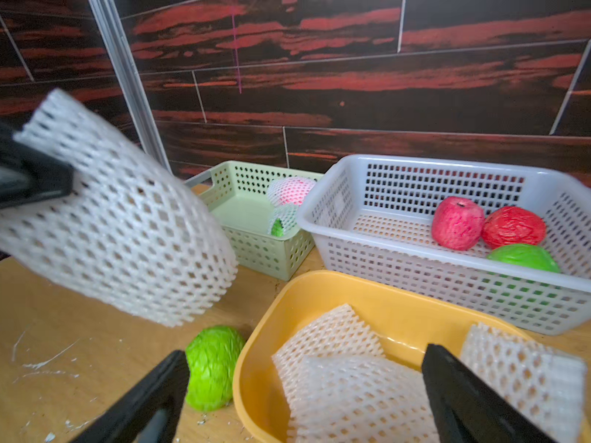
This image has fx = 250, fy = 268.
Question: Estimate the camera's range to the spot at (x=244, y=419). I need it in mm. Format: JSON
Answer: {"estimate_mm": 177}

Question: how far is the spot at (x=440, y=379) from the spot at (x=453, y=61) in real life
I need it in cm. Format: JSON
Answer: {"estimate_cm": 43.3}

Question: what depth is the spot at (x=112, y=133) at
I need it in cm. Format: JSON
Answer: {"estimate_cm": 13.4}

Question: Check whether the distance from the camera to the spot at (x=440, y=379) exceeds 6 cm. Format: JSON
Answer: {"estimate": true}

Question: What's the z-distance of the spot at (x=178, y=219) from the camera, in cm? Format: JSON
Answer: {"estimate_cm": 15.4}

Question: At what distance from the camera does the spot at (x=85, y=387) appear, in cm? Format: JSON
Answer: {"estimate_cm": 28.1}

